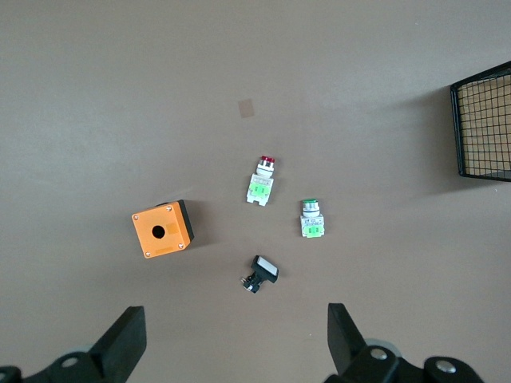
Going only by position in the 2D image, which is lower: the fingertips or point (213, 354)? point (213, 354)
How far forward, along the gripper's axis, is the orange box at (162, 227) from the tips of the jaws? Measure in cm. 35 centimetres
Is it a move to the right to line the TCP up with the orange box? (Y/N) N
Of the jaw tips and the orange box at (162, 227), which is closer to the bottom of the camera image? the jaw tips
